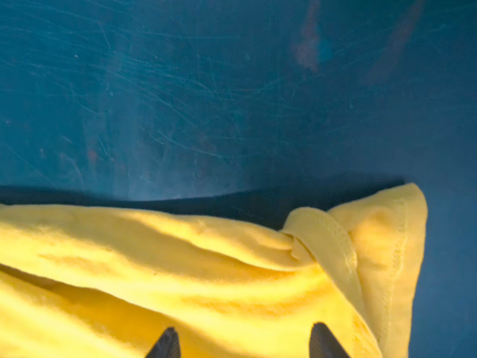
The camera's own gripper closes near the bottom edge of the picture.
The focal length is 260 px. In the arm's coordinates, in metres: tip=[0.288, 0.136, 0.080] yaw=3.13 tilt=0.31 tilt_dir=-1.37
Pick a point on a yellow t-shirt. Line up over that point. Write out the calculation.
Yellow t-shirt: pixel (19, 305)
Where the gripper would land: (240, 277)
Error right in the picture: about -0.134 m
Error up in the picture: about -0.022 m
Picture right, in the arm's axes = (cos(yaw), sin(yaw)) = (cos(3.13), sin(3.13)) = (-1.000, 0.012)
Picture up, in the arm's axes = (-sin(yaw), cos(yaw)) = (-0.012, -1.000)
Move = error right * picture right + error up * picture up = -0.134 * (-1.000, 0.012) + (-0.022) * (-0.012, -1.000) = (0.134, 0.020) m
New position = tip + move = (0.288, 0.136) + (0.134, 0.020) = (0.422, 0.156) m
Distance to move = sqrt(0.134^2 + 0.020^2) = 0.135 m
Lined up before moving (within 0.02 m)? 0.135 >= 0.02, so no
